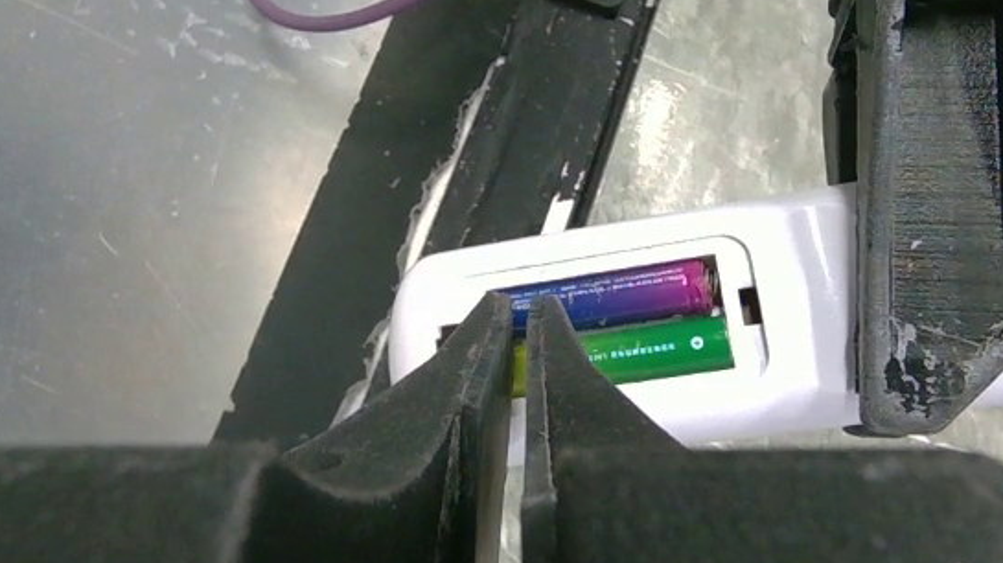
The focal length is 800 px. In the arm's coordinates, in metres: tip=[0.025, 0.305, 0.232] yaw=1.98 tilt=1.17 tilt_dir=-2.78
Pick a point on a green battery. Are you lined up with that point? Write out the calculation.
Green battery: pixel (672, 348)
Where the gripper would land if lowered vertically: (477, 395)
Error right in the picture ≈ 0.027 m
Error up in the picture ≈ -0.007 m (as if seen from straight overhead; perspective puts the point's pixel above the landing spot)
Picture right, in the arm's axes = (cos(yaw), sin(yaw)) = (cos(1.98), sin(1.98)) = (-0.398, 0.917)
Picture up, in the arm's axes = (-sin(yaw), cos(yaw)) = (-0.917, -0.398)
Move = error right × picture right + error up × picture up = 0.027 × (-0.398, 0.917) + (-0.007) × (-0.917, -0.398) = (-0.004, 0.028) m
Goal = tip + move = (0.025, 0.305) + (-0.004, 0.028) = (0.021, 0.333) m
Length of the move = √((-0.004)² + 0.028²) = 0.028 m
Lined up (within 0.02 m)? 0.028 ≥ 0.02, so no
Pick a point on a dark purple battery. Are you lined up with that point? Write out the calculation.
Dark purple battery: pixel (650, 293)
Where the gripper would land if lowered vertically: (477, 395)
Error right in the picture ≈ 0.023 m
Error up in the picture ≈ 0.003 m
Picture right, in the arm's axes = (cos(yaw), sin(yaw)) = (cos(1.98), sin(1.98)) = (-0.398, 0.917)
Picture up, in the arm's axes = (-sin(yaw), cos(yaw)) = (-0.917, -0.398)
Move = error right × picture right + error up × picture up = 0.023 × (-0.398, 0.917) + 0.003 × (-0.917, -0.398) = (-0.012, 0.020) m
Goal = tip + move = (0.025, 0.305) + (-0.012, 0.020) = (0.013, 0.325) m
Length of the move = √((-0.012)² + 0.020²) = 0.023 m
Lined up (within 0.02 m)? 0.023 ≥ 0.02, so no
